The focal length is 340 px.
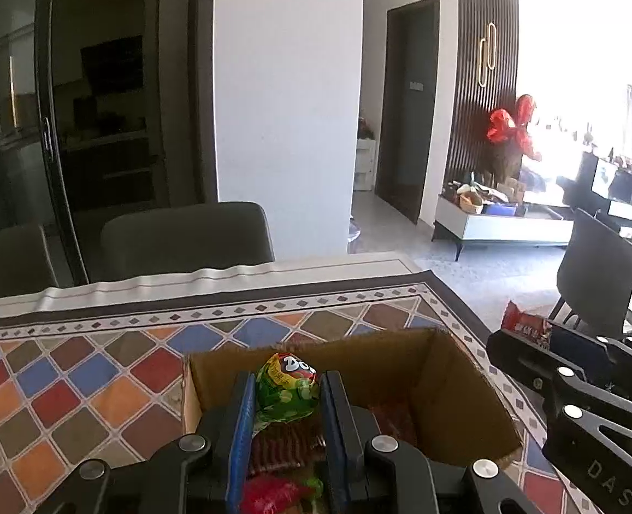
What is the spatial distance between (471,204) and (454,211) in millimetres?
170

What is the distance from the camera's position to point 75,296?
542mm

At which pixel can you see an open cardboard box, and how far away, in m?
(455, 389), 0.271 m

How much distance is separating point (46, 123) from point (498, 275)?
2872 mm

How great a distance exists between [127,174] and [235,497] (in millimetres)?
3369

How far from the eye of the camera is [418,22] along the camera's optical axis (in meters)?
2.472

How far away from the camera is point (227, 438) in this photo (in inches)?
2.96

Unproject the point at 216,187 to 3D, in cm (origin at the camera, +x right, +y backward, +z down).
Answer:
(-40.1, -131.8, -29.0)

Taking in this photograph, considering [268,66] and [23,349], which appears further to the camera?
[268,66]

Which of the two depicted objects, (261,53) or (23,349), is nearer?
(23,349)

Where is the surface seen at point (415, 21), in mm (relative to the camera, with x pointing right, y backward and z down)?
(980, -2507, -2241)

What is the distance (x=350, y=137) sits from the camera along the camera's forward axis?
1388 mm

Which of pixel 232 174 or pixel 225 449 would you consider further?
pixel 232 174

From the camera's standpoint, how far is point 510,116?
2286 mm

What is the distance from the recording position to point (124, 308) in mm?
523

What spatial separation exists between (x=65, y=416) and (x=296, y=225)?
4.181ft

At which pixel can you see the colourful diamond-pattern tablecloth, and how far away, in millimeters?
(35,416), 292 millimeters

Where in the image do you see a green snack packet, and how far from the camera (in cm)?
(286,397), 10.9 cm

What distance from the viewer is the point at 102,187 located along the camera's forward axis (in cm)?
275.3

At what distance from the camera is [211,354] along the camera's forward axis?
24.4 centimetres
